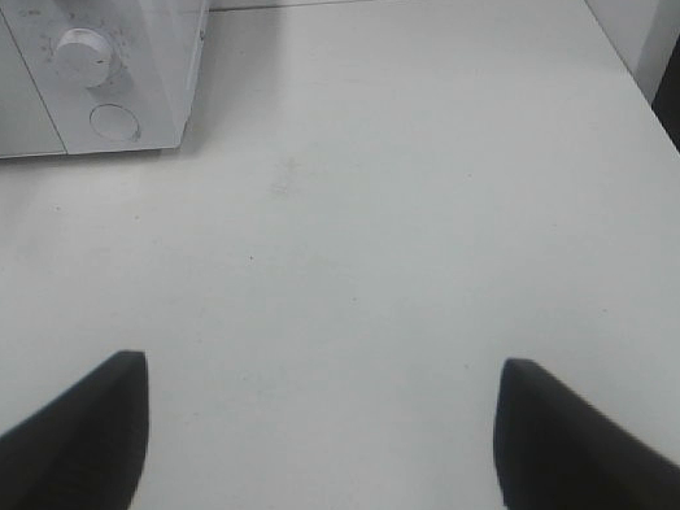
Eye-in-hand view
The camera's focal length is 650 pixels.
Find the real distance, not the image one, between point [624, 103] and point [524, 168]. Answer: Approximately 12.4 cm.
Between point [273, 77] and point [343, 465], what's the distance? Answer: Approximately 37.7 cm.
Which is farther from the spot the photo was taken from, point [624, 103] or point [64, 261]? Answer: Point [624, 103].
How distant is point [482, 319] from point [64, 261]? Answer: Approximately 29.6 cm.
